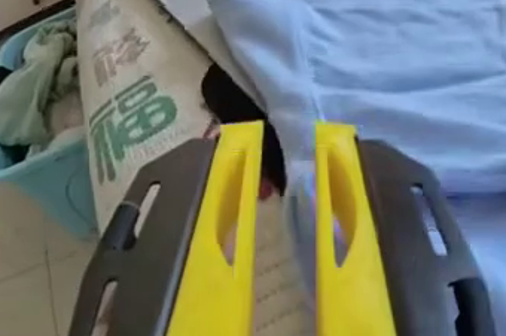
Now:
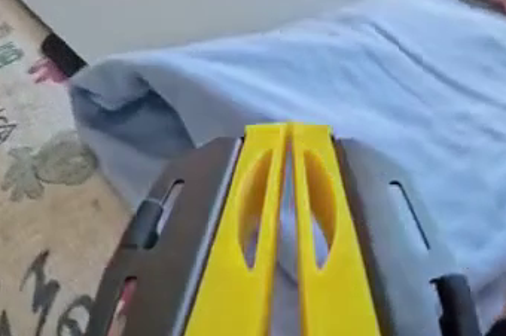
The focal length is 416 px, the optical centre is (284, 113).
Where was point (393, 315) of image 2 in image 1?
on the gripper
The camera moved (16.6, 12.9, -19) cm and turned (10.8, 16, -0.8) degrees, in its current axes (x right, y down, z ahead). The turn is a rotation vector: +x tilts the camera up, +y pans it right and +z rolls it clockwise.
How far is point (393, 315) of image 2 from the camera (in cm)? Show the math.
Same point in image 1: it moves with the camera, so can't triangulate
Depth by eye ~ 6.8 cm
